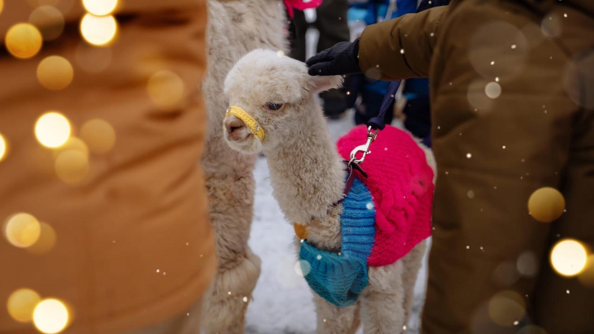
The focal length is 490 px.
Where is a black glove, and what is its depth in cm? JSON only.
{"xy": [335, 60], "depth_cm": 126.8}
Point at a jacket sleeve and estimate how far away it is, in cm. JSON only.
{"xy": [400, 45], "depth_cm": 110.9}
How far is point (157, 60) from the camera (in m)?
0.78
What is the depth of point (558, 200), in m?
0.91
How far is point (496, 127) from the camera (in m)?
0.89
